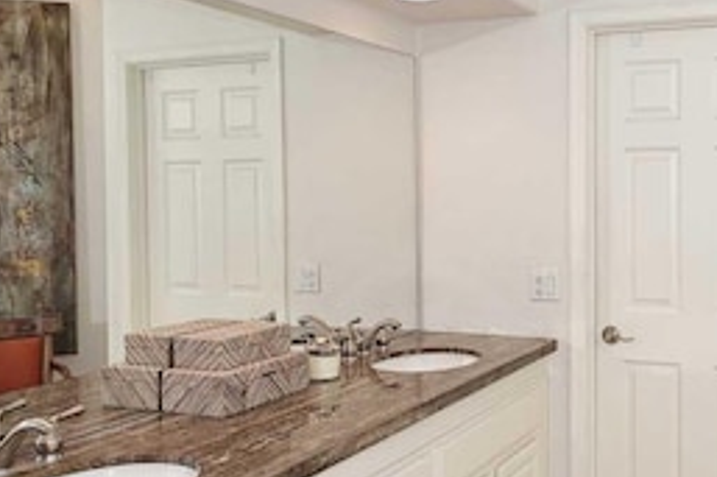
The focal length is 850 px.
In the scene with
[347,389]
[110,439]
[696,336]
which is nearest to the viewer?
[110,439]

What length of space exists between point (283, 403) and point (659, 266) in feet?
4.88

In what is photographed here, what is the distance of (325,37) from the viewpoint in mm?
2815

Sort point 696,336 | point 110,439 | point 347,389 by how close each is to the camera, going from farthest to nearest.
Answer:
point 696,336, point 347,389, point 110,439

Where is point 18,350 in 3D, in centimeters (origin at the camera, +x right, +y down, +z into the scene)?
(-71, 23, 205)

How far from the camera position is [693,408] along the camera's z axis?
9.61 ft

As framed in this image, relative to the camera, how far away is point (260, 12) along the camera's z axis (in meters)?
2.48

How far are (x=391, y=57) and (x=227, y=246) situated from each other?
1.05 metres

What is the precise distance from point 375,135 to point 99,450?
1585 millimetres

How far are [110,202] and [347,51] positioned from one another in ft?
3.51

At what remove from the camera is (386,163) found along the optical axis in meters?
3.17

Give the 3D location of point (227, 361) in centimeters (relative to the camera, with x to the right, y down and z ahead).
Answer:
(-29, 29, 216)

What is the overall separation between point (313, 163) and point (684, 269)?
4.46 ft

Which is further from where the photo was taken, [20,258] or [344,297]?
[344,297]

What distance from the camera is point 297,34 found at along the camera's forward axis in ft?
8.94

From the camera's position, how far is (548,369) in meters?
3.07

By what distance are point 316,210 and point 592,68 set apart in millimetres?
1122

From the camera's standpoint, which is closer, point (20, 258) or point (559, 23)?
point (20, 258)

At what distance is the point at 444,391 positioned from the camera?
92.0 inches

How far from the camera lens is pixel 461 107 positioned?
3.24 metres

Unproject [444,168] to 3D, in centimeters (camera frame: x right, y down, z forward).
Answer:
(35, -27, 328)

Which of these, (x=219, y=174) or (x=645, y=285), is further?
(x=645, y=285)

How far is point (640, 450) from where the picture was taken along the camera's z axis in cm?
305
